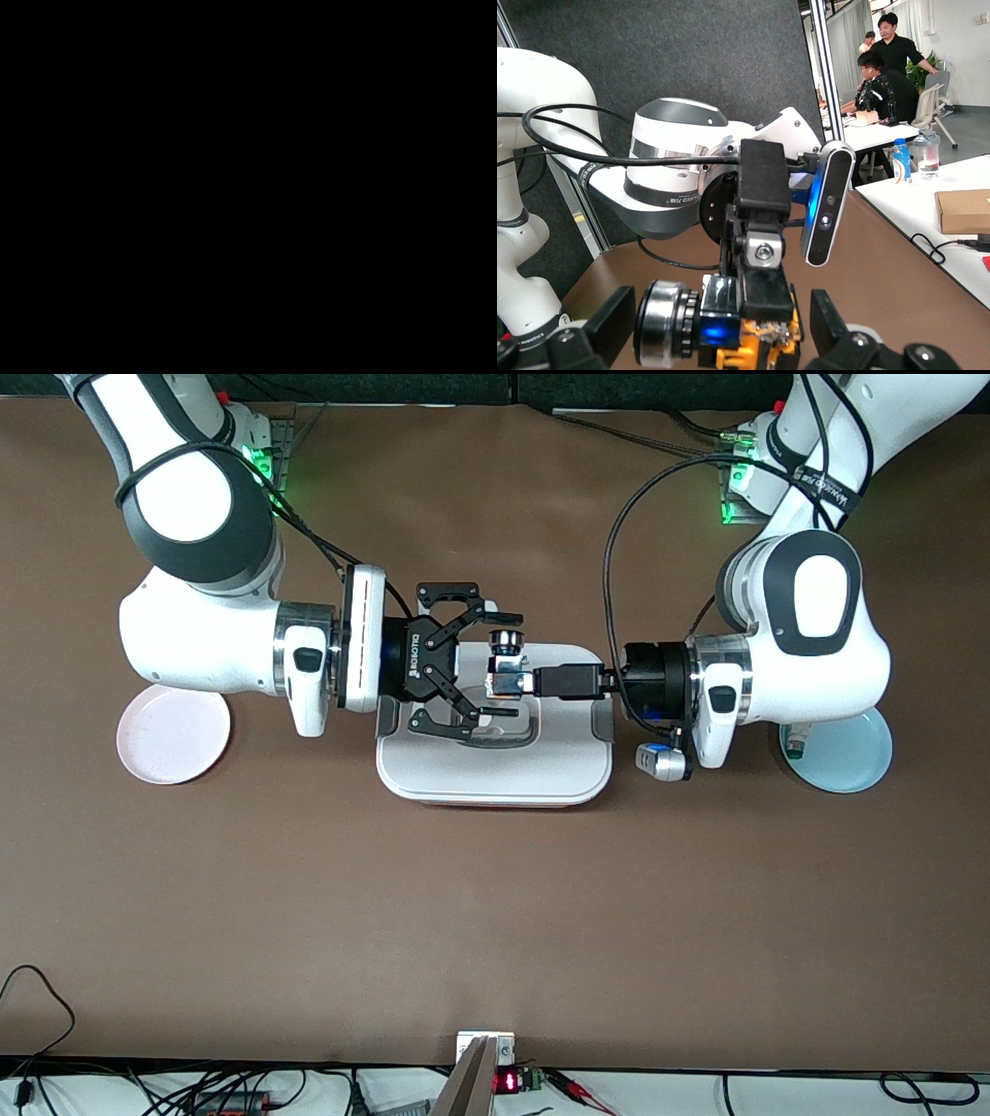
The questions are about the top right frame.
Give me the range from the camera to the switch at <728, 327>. Looks like 6.3 in.
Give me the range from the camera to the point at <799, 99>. Looks like 51.5 in.
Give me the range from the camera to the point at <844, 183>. Looks like 9.6 in.
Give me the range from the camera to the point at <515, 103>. Looks like 15.2 in.
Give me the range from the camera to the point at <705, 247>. Looks like 46.7 in.
